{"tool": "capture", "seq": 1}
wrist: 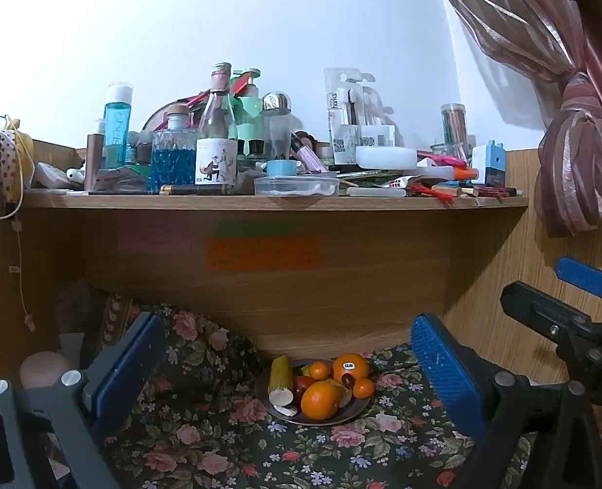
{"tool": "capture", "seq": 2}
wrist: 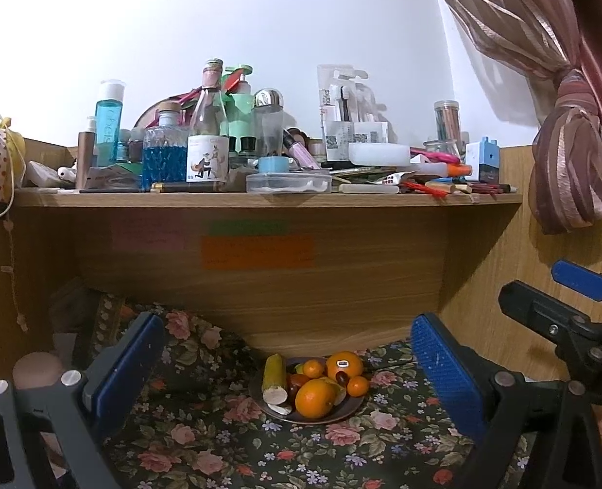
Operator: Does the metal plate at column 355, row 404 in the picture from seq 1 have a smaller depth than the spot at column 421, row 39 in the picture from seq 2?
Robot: Yep.
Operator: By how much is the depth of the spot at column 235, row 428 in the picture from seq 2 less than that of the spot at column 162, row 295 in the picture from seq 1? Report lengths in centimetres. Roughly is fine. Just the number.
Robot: 14
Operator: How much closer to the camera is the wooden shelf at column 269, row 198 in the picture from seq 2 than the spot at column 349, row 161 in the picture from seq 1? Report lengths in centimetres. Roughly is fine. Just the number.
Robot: 15
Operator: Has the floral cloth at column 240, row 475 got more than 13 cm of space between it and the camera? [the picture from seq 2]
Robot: Yep.
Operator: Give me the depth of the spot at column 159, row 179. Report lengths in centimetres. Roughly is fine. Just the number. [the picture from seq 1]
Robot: 32
